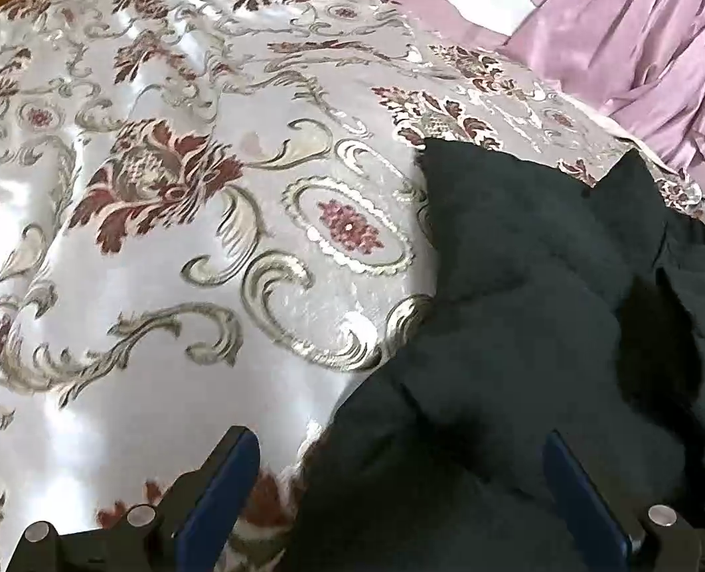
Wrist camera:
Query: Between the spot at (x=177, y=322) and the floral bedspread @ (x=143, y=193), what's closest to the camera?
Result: The spot at (x=177, y=322) is closer.
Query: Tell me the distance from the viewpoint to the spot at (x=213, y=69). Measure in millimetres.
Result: It's about 404 millimetres away.
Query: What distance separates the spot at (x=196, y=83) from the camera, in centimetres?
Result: Its depth is about 41.5 centimetres.
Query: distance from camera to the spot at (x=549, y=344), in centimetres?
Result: Depth: 18.1 centimetres.
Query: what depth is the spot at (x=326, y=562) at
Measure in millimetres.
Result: It's about 112 millimetres away.
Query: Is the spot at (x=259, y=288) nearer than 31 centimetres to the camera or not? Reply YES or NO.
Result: YES
